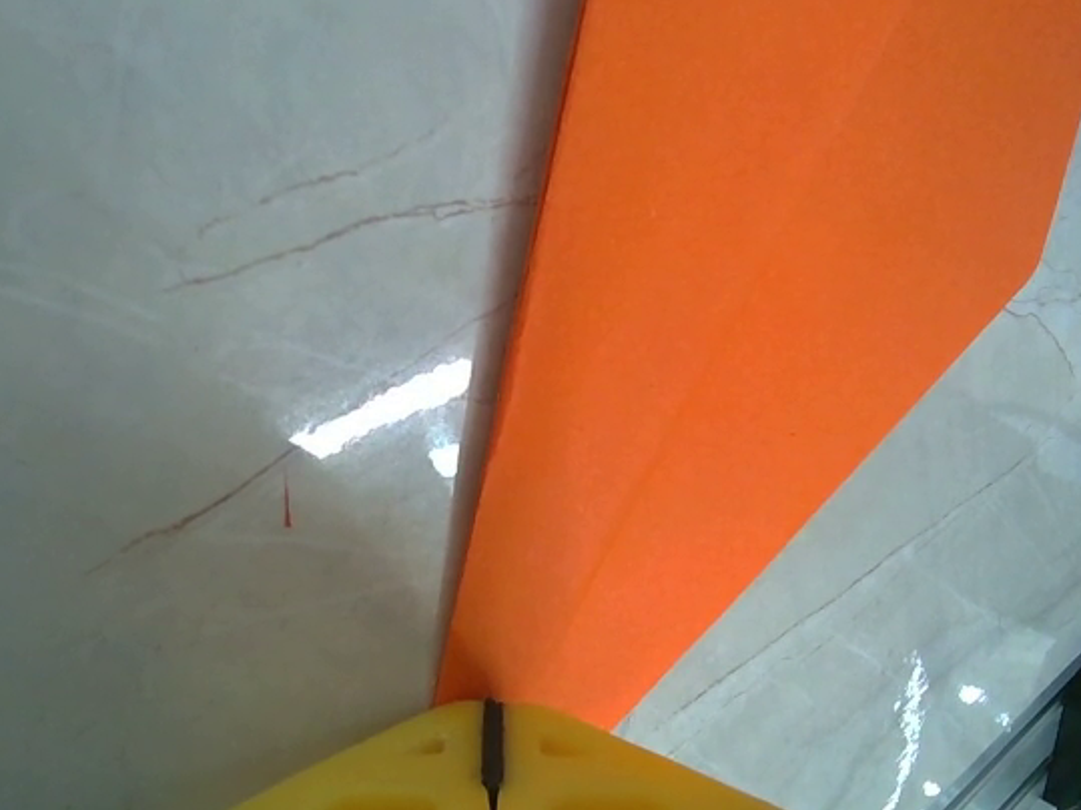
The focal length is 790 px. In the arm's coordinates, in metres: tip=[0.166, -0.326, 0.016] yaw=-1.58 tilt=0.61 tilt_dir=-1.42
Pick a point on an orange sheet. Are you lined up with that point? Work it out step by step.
Orange sheet: at (807, 167)
Spot straight below the gripper: (479, 736)
Gap right in the picture: about 0.046 m
Gap up in the picture: about 0.063 m
Picture right, in the arm's axes = (cos(yaw), sin(yaw)) = (cos(-1.58), sin(-1.58)) = (-0.009, -1.000)
Picture up, in the arm's axes = (-sin(yaw), cos(yaw)) = (1.000, -0.009)
Move = gap right * picture right + gap up * picture up = 0.046 * (-0.009, -1.000) + 0.063 * (1.000, -0.009) = (0.063, -0.047) m
New position = tip + move = (0.166, -0.326) + (0.063, -0.047) = (0.229, -0.373) m
Distance to move = sqrt(0.063^2 + (-0.047)^2) = 0.079 m
Lined up (within 0.02 m)? 0.079 >= 0.02, so no
